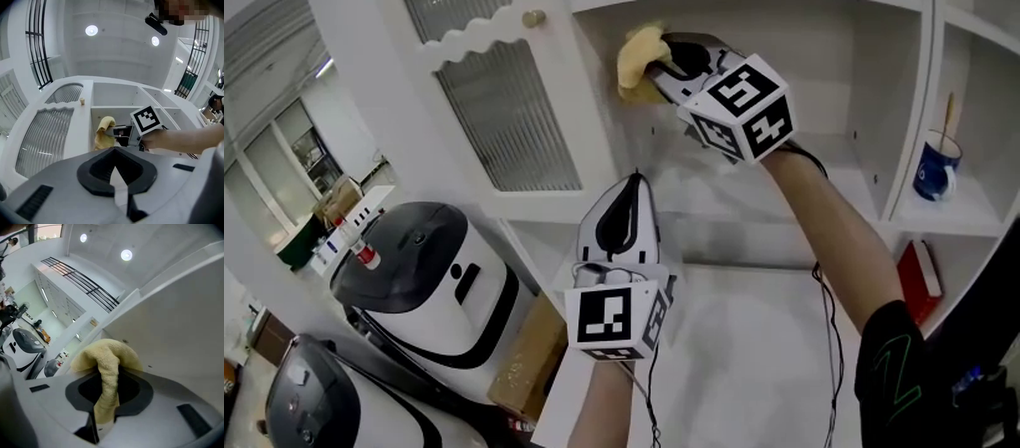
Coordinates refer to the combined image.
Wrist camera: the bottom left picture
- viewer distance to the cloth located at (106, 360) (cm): 7.5
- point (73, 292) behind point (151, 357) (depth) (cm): 145.8
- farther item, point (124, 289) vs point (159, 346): point (124, 289)
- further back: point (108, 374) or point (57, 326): point (57, 326)
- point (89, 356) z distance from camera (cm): 8.5
